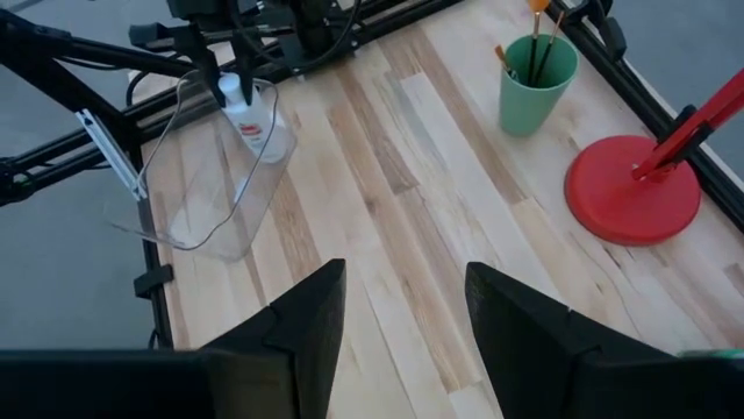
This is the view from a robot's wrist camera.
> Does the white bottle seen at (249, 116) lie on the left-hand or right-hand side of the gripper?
Left.
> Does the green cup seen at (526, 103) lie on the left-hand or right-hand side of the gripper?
Right.
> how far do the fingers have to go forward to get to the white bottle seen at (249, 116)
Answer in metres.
0.413 metres.
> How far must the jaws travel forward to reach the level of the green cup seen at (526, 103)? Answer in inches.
15.2 inches.
